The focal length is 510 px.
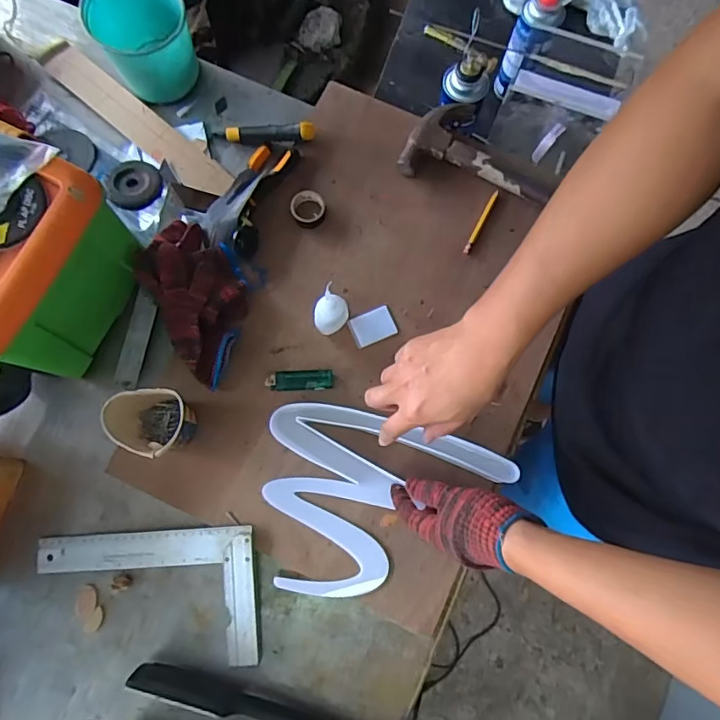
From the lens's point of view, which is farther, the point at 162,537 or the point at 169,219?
the point at 169,219

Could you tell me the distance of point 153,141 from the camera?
69.6 centimetres

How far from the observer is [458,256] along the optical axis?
0.66m

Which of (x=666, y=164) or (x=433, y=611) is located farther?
(x=433, y=611)

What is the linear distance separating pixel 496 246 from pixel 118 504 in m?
0.57

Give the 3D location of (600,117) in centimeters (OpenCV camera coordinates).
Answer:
(32.0, -32.4, 67.5)

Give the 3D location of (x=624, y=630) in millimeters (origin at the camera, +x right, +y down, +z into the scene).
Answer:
(190, 194, 362)

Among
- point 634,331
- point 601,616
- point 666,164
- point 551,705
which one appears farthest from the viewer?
point 551,705

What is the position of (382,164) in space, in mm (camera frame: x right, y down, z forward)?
(31, -267, 692)

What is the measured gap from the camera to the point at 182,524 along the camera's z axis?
589mm

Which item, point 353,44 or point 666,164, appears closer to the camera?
point 666,164

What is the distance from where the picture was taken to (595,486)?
1.776 feet

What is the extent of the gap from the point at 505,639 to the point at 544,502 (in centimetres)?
80.4

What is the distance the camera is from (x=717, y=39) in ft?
0.94

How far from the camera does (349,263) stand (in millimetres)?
652

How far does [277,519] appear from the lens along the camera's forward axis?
1.935 ft

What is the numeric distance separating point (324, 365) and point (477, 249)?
251mm

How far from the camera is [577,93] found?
674 mm

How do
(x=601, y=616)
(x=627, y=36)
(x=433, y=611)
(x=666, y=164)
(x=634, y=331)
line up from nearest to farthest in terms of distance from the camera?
(x=666, y=164), (x=601, y=616), (x=634, y=331), (x=433, y=611), (x=627, y=36)

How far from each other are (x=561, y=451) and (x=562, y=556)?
0.20m

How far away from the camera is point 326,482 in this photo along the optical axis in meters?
0.59

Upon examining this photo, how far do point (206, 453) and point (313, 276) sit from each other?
25.6 centimetres

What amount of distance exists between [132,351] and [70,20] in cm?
50.8
